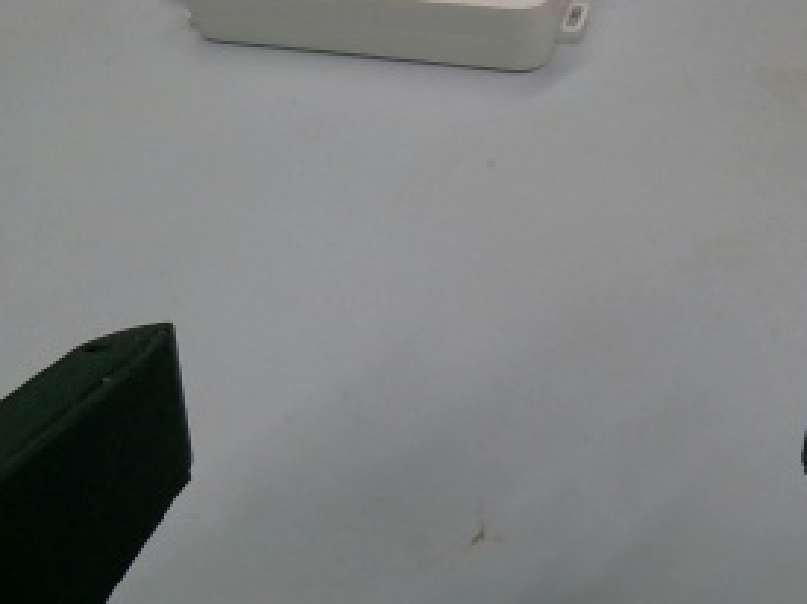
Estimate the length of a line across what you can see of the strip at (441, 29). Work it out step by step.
Real size ≈ 17.1 cm
Opposite edges: (195, 29), (585, 29)
Size in pixels = 585 − 195 = 390 px
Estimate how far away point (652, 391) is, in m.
0.18
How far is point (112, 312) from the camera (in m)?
0.21
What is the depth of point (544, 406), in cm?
17.7
